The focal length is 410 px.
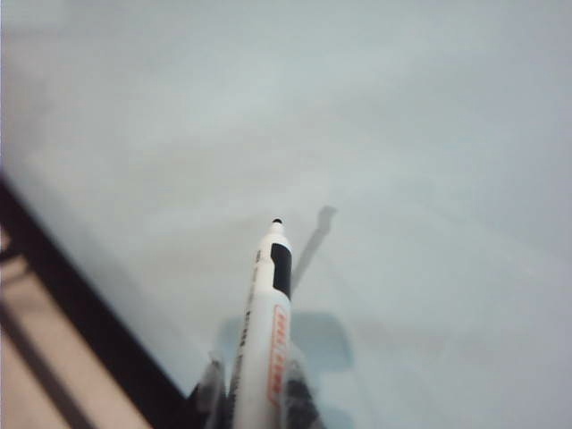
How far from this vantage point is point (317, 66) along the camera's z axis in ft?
1.272

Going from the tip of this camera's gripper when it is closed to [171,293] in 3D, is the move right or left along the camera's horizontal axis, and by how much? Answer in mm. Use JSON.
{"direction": "left", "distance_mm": 97}

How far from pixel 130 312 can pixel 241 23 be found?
309 mm

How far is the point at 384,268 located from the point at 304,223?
7.8cm

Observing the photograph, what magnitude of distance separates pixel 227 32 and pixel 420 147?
231 millimetres

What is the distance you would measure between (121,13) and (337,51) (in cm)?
27.3

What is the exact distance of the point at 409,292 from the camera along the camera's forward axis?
0.296 metres

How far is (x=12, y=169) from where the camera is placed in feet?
1.528

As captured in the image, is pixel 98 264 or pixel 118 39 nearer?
pixel 98 264

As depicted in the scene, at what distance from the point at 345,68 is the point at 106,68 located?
0.285 metres

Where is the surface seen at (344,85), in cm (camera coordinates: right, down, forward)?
(4.9, -11.8, 37.6)

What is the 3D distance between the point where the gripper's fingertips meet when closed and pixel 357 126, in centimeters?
29.5

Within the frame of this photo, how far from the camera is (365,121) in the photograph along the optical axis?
0.359 metres

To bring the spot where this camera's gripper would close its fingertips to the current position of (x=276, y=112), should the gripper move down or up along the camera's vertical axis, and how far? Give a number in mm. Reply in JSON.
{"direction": "up", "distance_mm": 134}

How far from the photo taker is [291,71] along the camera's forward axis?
0.389 meters

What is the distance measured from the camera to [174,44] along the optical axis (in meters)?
0.445

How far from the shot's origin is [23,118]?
48.0 cm

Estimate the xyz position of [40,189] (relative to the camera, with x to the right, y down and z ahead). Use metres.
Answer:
(-0.272, -0.025, 0.443)

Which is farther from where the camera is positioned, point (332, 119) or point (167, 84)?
point (167, 84)

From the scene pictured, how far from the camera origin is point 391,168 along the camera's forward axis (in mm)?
342

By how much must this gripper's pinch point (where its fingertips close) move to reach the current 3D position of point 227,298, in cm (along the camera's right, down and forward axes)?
(-4.5, 3.6, 25.1)

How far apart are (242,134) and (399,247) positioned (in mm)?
191

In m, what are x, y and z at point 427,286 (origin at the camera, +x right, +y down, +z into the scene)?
(0.099, 0.053, 0.295)

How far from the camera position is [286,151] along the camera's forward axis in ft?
1.262
